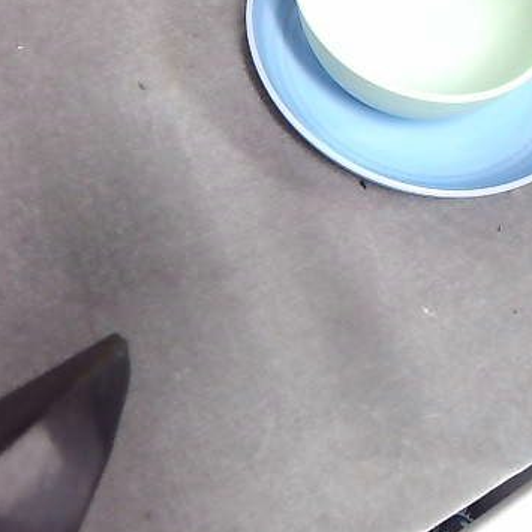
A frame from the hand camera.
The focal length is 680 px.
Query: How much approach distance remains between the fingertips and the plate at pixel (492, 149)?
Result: 24.4 cm
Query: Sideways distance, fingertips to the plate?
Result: 6.7 cm to the right
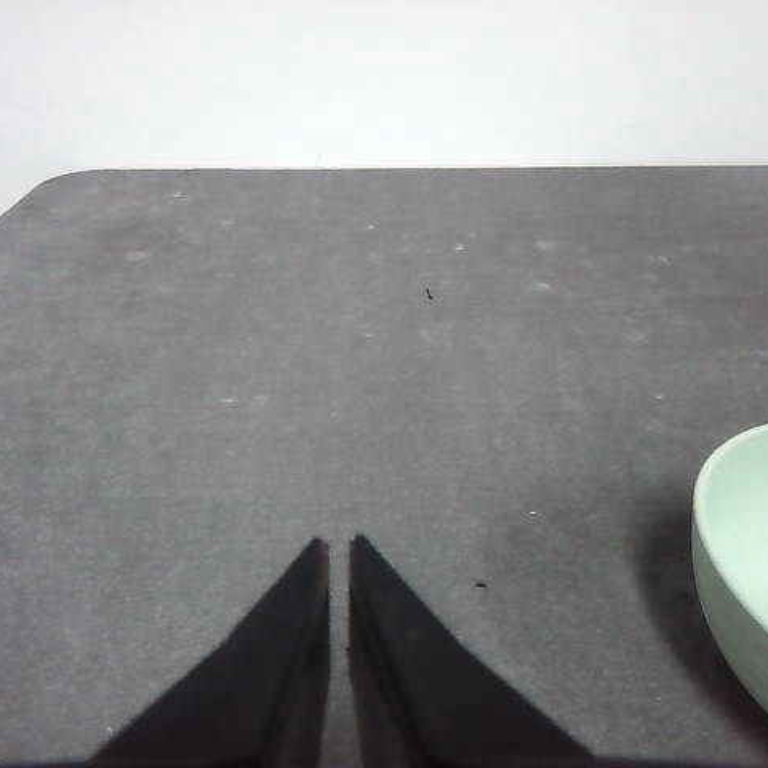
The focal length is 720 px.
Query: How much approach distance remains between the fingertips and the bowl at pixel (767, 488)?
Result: 12.5 cm
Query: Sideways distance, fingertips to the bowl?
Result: 15.0 cm to the right
